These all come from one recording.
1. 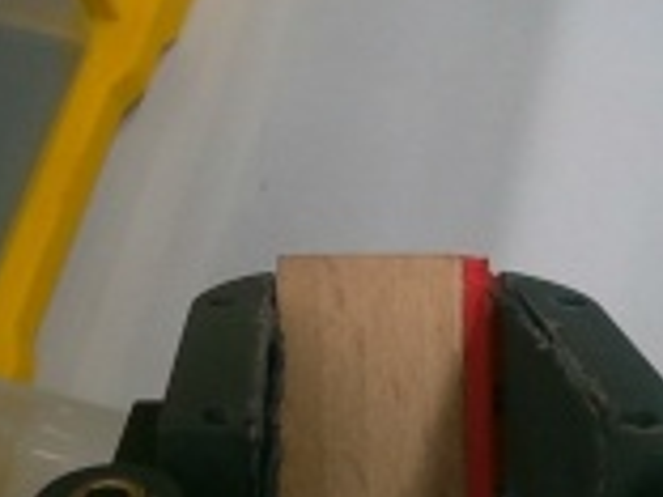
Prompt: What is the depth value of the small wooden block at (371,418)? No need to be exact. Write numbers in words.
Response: Nine centimetres.

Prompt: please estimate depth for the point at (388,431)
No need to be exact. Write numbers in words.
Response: Nine centimetres.

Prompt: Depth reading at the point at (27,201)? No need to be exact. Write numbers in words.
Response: Twenty-six centimetres.

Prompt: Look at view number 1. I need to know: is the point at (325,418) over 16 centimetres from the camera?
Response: No.

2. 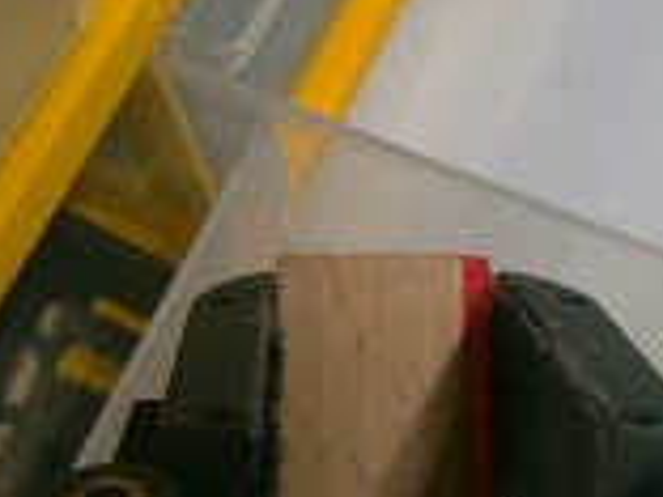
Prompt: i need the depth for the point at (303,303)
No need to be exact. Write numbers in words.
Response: Nine centimetres.

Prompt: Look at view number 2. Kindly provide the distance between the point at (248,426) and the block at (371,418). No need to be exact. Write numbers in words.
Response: Two centimetres.

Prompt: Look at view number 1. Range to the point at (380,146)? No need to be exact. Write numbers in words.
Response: Twenty-nine centimetres.

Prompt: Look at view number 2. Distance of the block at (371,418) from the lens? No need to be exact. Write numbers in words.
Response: Nine centimetres.

